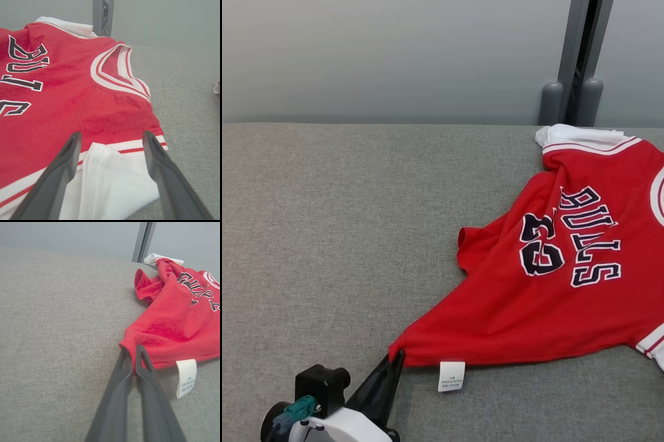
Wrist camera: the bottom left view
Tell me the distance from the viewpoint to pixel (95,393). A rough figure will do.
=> Approximately 13 centimeters.
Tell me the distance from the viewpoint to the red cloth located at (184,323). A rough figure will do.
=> Approximately 17 centimeters.
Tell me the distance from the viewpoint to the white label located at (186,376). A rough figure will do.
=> Approximately 12 centimeters.
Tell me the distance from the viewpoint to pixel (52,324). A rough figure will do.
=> Approximately 17 centimeters.
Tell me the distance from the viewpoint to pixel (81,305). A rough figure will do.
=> Approximately 20 centimeters.
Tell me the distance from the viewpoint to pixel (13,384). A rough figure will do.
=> Approximately 13 centimeters.
